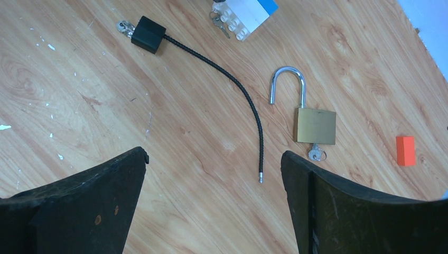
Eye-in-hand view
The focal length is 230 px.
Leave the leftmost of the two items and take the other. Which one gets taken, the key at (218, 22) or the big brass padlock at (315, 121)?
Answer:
the big brass padlock
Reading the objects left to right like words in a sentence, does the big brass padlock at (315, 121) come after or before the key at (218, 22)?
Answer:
after
